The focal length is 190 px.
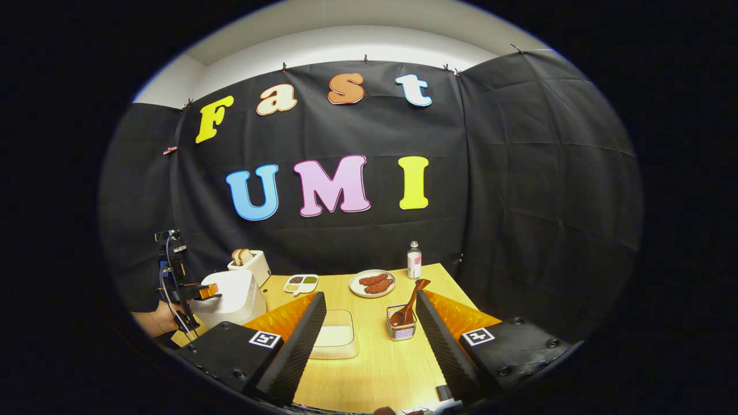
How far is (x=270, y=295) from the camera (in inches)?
26.14

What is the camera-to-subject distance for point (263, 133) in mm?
793

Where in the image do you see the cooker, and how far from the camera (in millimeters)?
(228, 297), 394 millimeters

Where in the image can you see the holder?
(401, 331)

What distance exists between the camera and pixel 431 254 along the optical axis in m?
1.009

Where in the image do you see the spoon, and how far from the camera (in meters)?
(408, 308), 0.441 meters

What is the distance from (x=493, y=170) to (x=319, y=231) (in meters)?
1.000

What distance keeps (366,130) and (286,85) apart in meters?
0.602

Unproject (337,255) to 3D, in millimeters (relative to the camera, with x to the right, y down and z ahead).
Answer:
(-172, 265, 949)

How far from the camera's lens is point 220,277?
0.508 meters

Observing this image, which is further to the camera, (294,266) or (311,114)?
(294,266)

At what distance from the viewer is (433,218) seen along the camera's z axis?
975mm

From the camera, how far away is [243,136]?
0.769 meters

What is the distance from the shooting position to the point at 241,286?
465mm

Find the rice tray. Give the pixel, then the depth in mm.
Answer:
(335, 340), 414 mm

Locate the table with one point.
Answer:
[375, 369]

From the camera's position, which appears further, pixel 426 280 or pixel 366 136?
pixel 366 136

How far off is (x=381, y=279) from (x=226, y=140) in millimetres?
1185

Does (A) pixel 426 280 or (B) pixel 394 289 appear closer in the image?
(A) pixel 426 280

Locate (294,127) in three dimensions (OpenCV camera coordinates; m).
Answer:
(-0.393, -0.494, 0.812)

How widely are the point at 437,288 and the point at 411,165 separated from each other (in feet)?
2.228

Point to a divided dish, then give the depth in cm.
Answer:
(301, 282), 77.6 cm

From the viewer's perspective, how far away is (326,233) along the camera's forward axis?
0.924 meters
